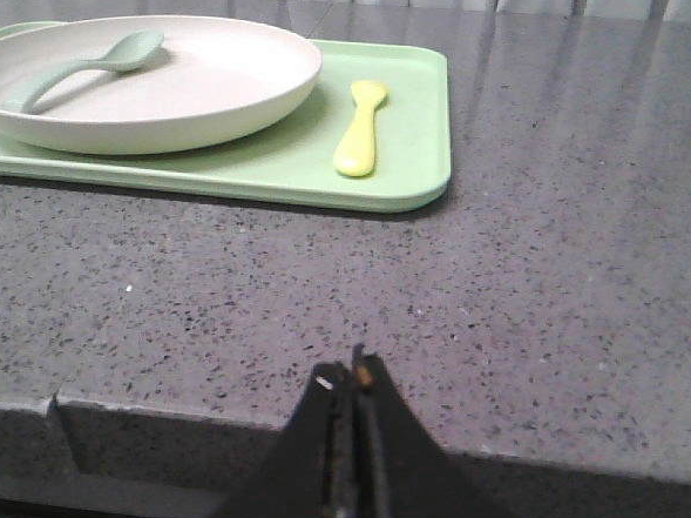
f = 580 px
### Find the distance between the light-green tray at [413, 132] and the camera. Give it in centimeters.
Somewhere near 36.6 centimeters.

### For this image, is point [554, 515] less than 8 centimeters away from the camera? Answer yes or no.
No

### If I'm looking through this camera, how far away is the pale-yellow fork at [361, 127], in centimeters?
I'd say 35.8 centimeters.

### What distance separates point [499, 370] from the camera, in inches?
7.9 inches.

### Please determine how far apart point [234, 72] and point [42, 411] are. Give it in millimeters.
Roughly 327 millimeters.

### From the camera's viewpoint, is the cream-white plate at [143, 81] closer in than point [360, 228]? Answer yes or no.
No

